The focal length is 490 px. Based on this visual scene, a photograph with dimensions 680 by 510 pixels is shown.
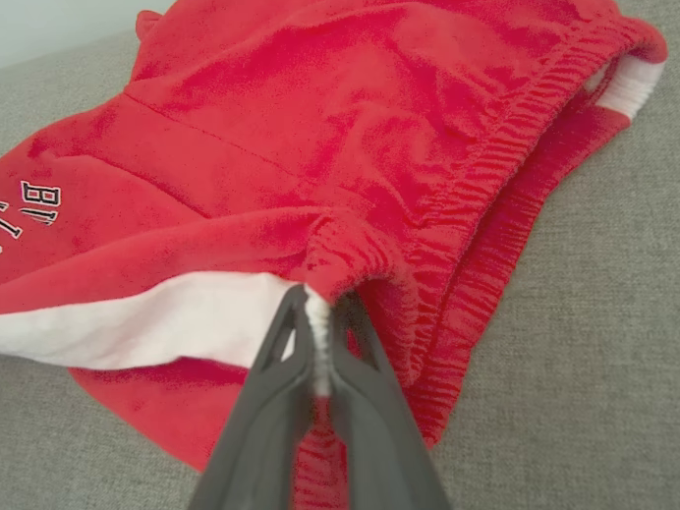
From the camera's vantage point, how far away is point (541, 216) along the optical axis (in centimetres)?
14.9

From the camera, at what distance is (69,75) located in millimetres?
316

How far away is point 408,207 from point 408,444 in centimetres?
9.5

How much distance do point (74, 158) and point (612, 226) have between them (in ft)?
0.715

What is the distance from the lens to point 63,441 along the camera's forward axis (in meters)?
0.174

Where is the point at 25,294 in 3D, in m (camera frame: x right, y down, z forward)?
(-0.107, 0.013, 0.162)

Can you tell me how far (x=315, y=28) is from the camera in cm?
19.8

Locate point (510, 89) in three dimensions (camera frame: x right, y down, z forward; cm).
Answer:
(5.5, -5.3, 15.4)

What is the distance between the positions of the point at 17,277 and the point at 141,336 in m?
0.059

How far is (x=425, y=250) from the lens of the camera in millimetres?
137

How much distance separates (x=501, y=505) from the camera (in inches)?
4.78

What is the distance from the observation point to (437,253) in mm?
136

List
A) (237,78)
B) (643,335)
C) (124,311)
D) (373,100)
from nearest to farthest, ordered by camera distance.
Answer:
(643,335), (124,311), (373,100), (237,78)

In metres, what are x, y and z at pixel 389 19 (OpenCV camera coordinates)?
(0.019, -0.092, 0.186)

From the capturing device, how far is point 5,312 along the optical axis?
0.161 m

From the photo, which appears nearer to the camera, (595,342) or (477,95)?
(595,342)

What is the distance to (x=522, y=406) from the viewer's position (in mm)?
129

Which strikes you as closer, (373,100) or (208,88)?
(373,100)

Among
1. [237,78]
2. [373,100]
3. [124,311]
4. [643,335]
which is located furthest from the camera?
[237,78]

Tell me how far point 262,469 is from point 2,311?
0.144 meters

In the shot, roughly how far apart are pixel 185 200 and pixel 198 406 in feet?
0.267

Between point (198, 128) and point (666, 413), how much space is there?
19.3 cm
